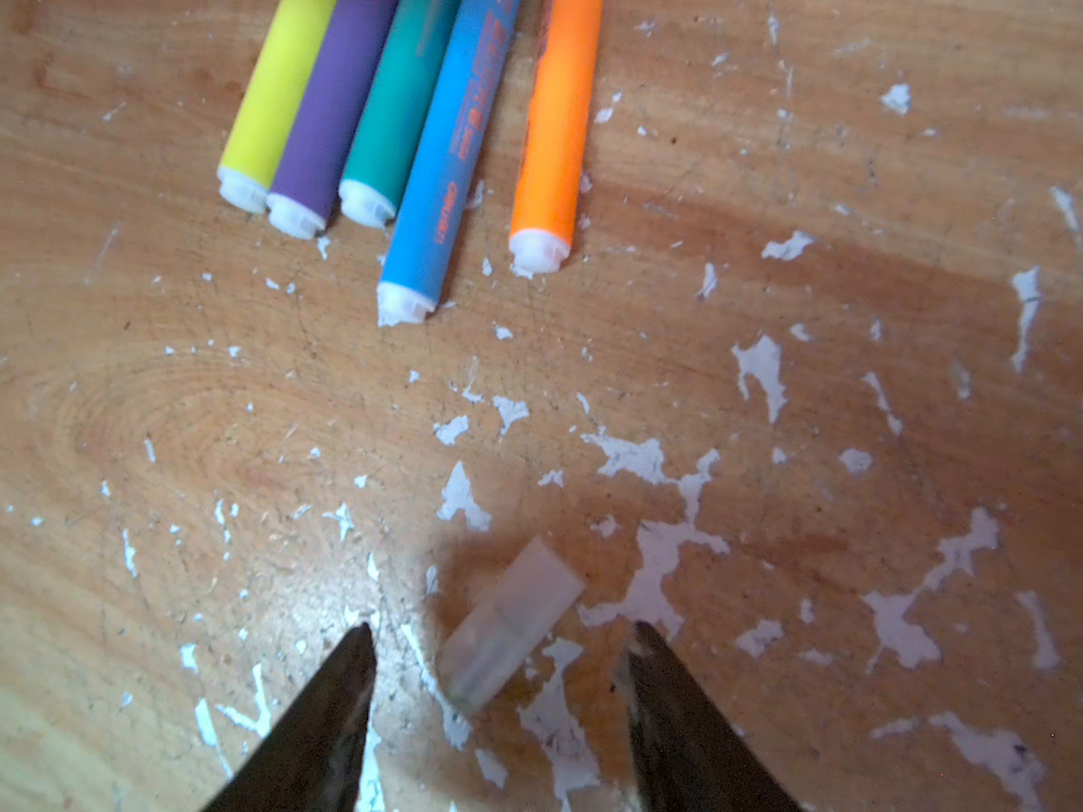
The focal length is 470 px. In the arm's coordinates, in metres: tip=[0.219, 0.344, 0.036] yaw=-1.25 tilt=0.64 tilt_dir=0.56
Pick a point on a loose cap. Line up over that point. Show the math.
Loose cap: pixel (513, 612)
Spot straight below the gripper: (507, 618)
Offset right in the picture ≈ 0.001 m
Offset up in the picture ≈ 0.001 m
Picture right, in the arm's axes = (cos(yaw), sin(yaw)) = (cos(-1.25), sin(-1.25)) = (0.315, -0.949)
Picture up, in the arm's axes = (-sin(yaw), cos(yaw)) = (0.949, 0.315)
Move = offset right × picture right + offset up × picture up = 0.001 × (0.315, -0.949) + 0.001 × (0.949, 0.315) = (0.001, -0.001) m
Goal = tip + move = (0.219, 0.344) + (0.001, -0.001) = (0.220, 0.343) m
Length of the move = √(0.001² + (-0.001)²) = 0.001 m
Lined up before moving (within 0.02 m)? 0.001 < 0.02, so yes
